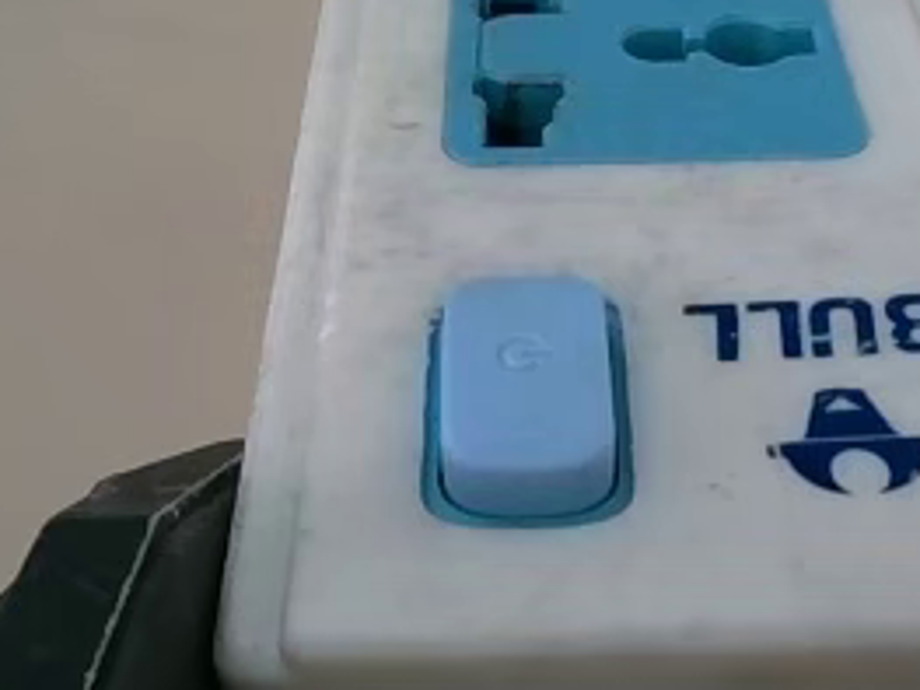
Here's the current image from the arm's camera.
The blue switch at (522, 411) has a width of 0.01 meters.
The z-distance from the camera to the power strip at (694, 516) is 0.08 meters.
